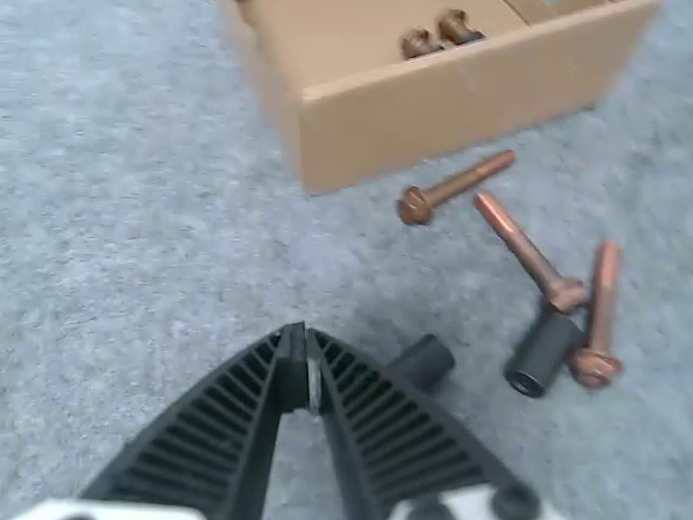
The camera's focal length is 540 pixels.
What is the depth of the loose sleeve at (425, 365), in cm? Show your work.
Actual span ≈ 1.8 cm
Opposite edges: (408, 348), (440, 380)
Apparent span = √((440 - 408)² + (380 - 348)²) = 45 px
Depth = focal length · actual span / apparent span = 540 · 1.8 / 45 = 21.6 cm
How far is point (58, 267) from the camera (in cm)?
26.6
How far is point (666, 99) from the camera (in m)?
0.33
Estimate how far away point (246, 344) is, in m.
0.24
